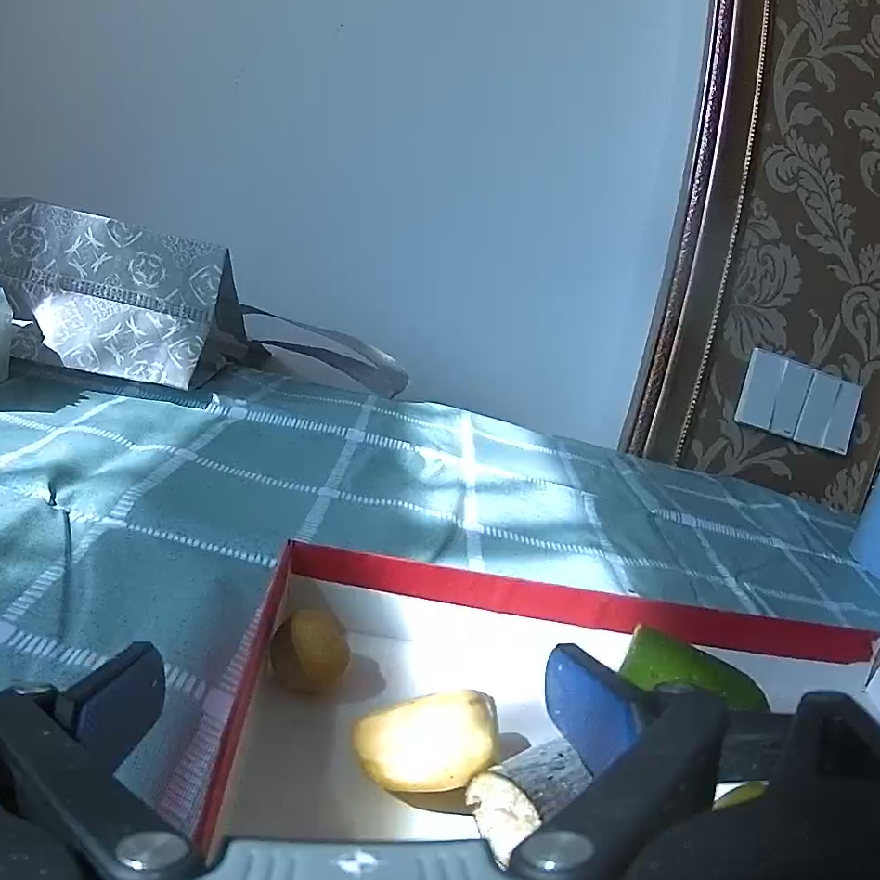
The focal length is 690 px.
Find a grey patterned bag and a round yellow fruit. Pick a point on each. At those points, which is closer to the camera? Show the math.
Grey patterned bag: at (111, 298), depth ≈ 52.0 cm
Round yellow fruit: at (308, 650), depth ≈ 22.4 cm
Compare the depths: 22.4 < 52.0
Answer: round yellow fruit
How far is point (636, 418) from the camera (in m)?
0.715
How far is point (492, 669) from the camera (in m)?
0.263
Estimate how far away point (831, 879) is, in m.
0.046
